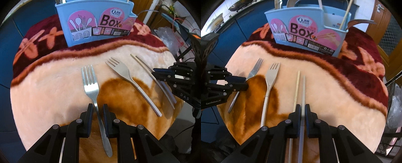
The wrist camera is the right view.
Find the distance between the wooden chopstick at (296, 87) and the camera.
Options: 13.6 cm | 26.5 cm
13.6 cm
Could you estimate how far point (330, 106) is from the camera?
Options: 23.4 cm | 12.0 cm
12.0 cm
does the camera sit more than 7 cm from the grey chopstick at (303, 90)
Options: No | Yes
Yes
Could you tell me how far apart the wooden chopstick at (296, 87) and the grey chopstick at (303, 90) really are, in cm?
1.3 cm
How far into the scene is point (349, 100), counting from the camera?
Options: 12.0 cm | 5.9 cm
12.0 cm
Order point (308, 79) and point (310, 132) by distance to the camera: which is closest?
Options: point (310, 132) | point (308, 79)
point (310, 132)
Give me the range from the camera to point (291, 116).
Options: 5.0 cm | 15.9 cm | 8.9 cm
8.9 cm
